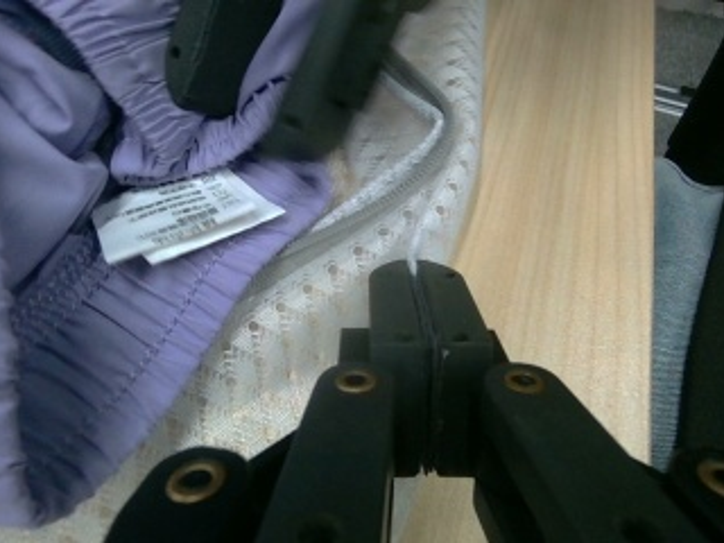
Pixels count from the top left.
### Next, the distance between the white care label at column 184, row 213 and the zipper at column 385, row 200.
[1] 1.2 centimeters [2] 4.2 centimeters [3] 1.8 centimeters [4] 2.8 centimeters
2

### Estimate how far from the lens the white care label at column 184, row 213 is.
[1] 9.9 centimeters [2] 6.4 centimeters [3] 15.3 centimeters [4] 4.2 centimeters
1

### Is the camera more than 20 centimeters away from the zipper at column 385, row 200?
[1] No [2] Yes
1

